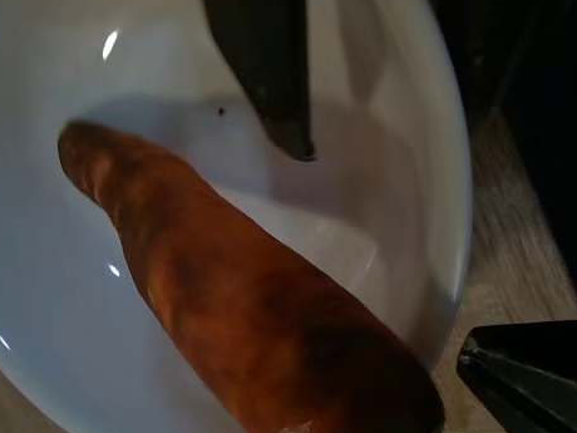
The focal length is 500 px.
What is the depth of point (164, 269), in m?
0.10
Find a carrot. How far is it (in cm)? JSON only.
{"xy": [262, 331], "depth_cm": 8.2}
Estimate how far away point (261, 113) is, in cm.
8.6
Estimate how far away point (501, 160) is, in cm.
12.8
